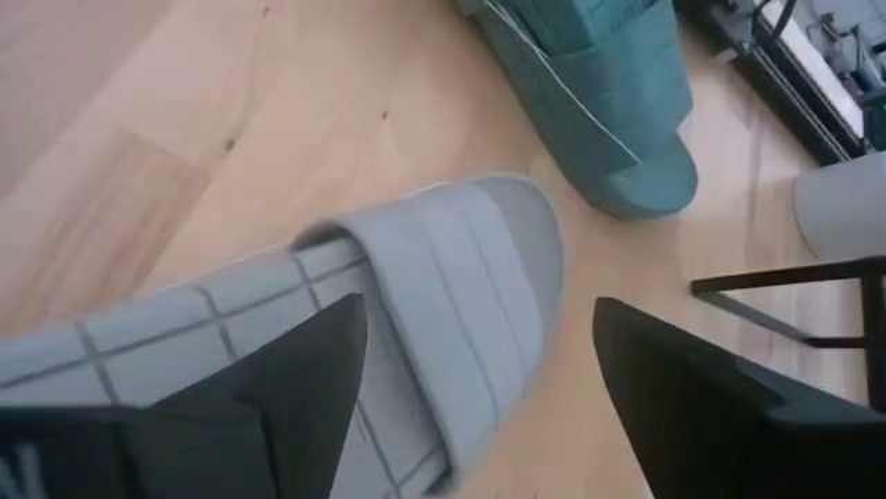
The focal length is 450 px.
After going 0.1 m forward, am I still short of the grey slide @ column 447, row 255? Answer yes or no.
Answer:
no
